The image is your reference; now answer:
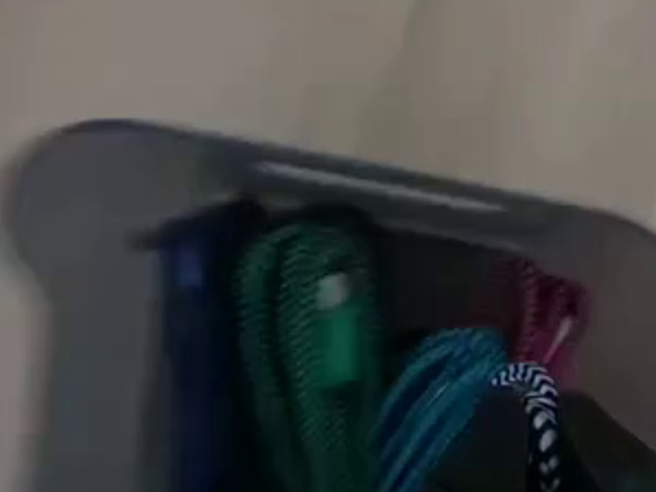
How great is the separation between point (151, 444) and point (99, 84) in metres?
0.110

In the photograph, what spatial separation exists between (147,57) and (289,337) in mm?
104

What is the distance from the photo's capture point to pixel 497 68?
8.64 inches

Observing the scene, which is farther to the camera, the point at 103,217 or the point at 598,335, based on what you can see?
the point at 103,217

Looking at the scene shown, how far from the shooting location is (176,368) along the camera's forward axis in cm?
20.1

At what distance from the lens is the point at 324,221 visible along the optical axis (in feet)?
0.619

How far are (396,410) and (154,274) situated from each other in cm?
9.5

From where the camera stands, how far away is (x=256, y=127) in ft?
0.742

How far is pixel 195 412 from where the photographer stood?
7.78 inches

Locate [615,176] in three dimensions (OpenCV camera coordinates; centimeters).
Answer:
(9.1, -2.3, 21.6)

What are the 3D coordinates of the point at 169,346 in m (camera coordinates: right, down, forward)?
(-0.042, 0.028, 0.203)

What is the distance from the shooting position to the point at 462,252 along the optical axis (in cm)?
21.4

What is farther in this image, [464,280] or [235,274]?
[464,280]

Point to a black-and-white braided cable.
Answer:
(536,482)

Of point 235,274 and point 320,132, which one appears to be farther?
point 320,132

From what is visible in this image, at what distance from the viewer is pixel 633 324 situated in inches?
7.97

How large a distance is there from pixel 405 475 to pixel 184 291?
0.249 ft

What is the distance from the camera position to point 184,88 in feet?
0.749
